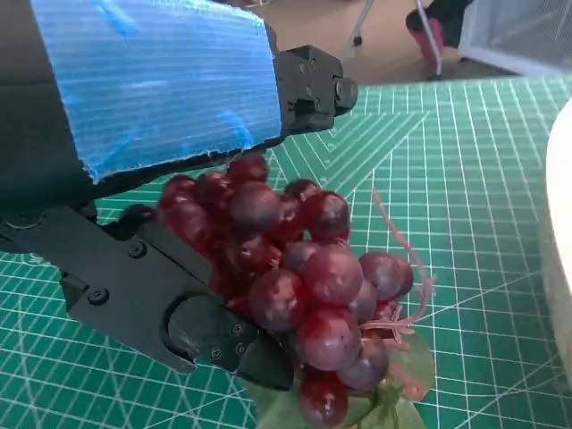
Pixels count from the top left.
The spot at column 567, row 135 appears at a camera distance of 4 in.
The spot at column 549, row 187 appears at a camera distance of 4 in.
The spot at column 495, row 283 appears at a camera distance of 6 in.
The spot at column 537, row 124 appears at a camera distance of 9 in.
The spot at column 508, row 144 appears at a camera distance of 8 in.
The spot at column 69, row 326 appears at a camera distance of 7 in.
